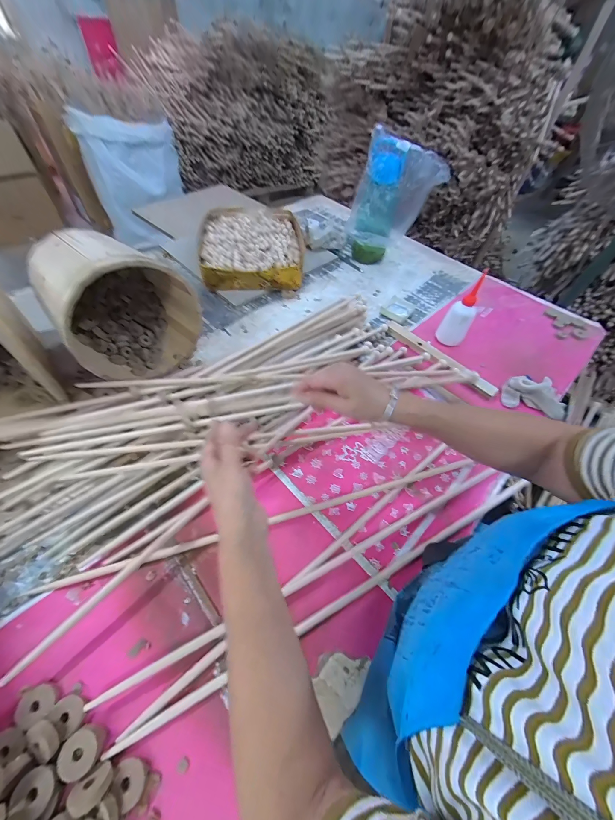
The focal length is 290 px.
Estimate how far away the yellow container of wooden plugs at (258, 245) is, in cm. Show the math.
Edges: (197, 249), (305, 249)
Physical size ≈ 32.6 cm
Size in pixels = 305 - 197 = 108 px
Distance = focal length × physical size / size in pixels = 290 × 32.6 / 108 = 87.5 cm
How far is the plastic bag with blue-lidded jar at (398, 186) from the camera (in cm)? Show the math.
Edges: (416, 144), (357, 261)
Physical size ≈ 37.4 cm
Size in pixels = √((416 - 357)² + (261 - 144)²) = 131 px
Distance = focal length × physical size / size in pixels = 290 × 37.4 / 131 = 82.8 cm
